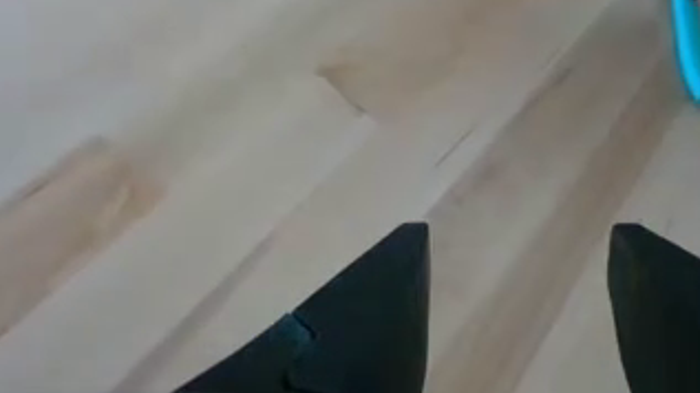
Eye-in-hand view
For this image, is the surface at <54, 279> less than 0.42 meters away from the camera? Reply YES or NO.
YES
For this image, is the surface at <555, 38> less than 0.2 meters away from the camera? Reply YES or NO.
NO
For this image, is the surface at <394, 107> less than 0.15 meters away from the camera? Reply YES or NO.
NO
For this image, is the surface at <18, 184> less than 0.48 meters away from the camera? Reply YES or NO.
YES
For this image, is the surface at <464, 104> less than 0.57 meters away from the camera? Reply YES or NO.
YES
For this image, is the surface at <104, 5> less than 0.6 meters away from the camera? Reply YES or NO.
YES
